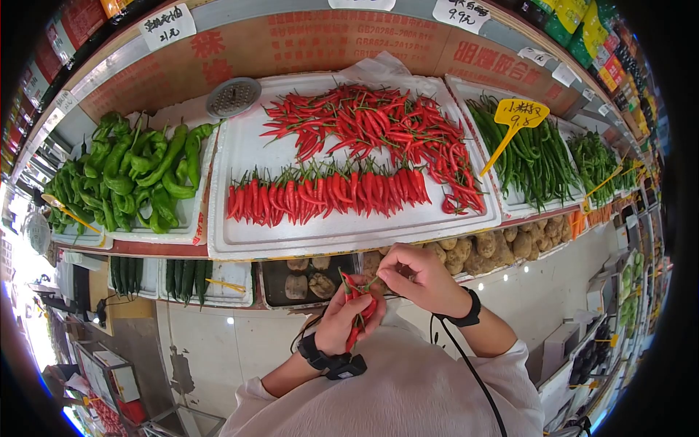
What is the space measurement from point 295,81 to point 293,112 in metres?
0.11

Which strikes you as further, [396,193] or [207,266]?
[207,266]

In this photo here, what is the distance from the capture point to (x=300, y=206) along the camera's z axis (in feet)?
1.29

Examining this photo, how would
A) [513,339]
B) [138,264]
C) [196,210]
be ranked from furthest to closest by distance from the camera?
1. [138,264]
2. [196,210]
3. [513,339]

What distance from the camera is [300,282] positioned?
2.295ft

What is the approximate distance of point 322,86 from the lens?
1.711 feet

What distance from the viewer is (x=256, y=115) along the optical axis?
47.8 centimetres

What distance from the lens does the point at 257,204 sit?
14.84 inches

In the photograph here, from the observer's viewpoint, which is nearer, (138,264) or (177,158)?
(177,158)

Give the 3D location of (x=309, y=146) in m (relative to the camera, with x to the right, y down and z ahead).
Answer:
(-0.059, -0.125, 0.453)

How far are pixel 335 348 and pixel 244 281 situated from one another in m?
0.53

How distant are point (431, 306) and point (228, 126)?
52.0 cm

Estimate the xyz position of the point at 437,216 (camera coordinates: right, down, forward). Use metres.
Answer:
(0.201, 0.020, 0.419)

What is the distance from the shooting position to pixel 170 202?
36.3 centimetres

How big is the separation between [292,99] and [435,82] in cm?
40.2

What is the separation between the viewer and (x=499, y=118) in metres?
0.26

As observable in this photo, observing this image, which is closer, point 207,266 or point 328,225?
point 328,225

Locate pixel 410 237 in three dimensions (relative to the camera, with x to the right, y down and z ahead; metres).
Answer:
(0.127, 0.054, 0.373)

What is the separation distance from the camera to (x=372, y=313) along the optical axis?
294 mm

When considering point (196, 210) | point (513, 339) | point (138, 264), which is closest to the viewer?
point (513, 339)

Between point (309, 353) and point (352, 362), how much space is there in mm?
66

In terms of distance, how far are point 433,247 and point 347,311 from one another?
43.4 cm

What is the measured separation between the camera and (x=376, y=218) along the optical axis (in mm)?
414
